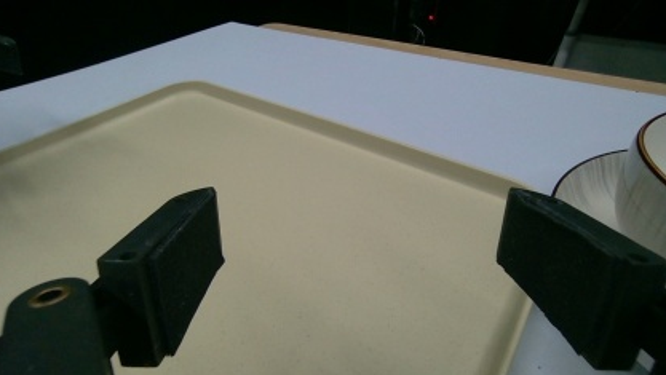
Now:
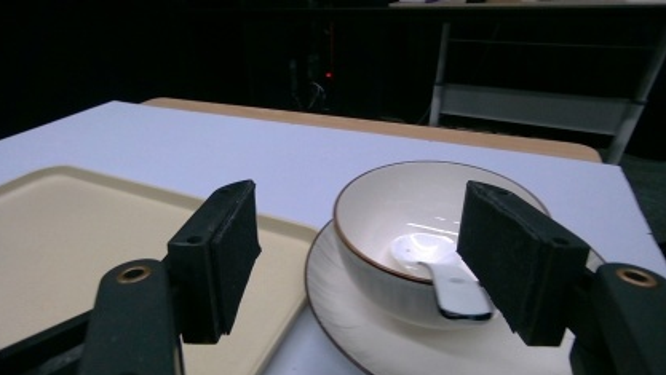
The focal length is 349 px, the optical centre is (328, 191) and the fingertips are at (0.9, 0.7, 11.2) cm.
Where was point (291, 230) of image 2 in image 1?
[480, 180]
